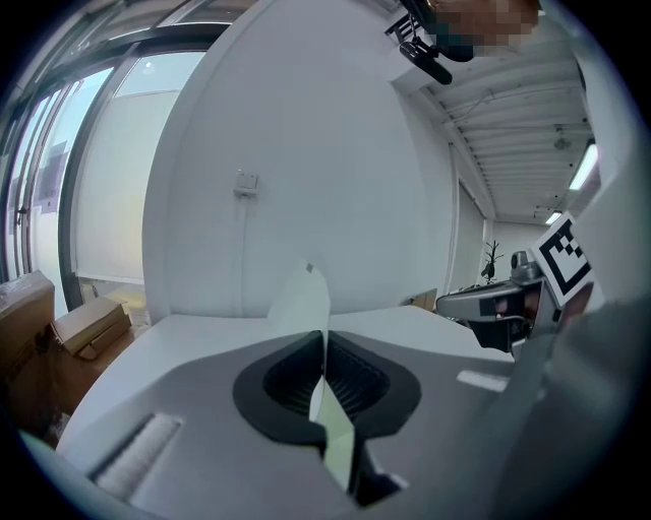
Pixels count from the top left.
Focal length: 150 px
(1) If I'm looking through this camera, how far away is point (281, 258) (inches)?
Solution: 23.3 inches
(2) If I'm looking through this camera, how far away is point (210, 259) (inches)?
Solution: 18.7 inches
(3) If I'm looking through this camera, how far away is point (197, 263) (inches)?
Solution: 17.9 inches
(4) If I'm looking through this camera, how far away is point (252, 259) (inches)?
Solution: 21.4 inches
(5) If I'm looking through this camera, how far away is point (398, 145) (inches)?
Solution: 32.6 inches
(6) If I'm looking through this camera, how far away is point (439, 273) (inches)?
Solution: 50.3 inches
(7) If I'm looking through this camera, how far away is point (349, 230) (inches)?
Solution: 28.2 inches
(8) how far between point (398, 145) and point (197, 263)
I need it in inches.
Solution: 50.3 inches
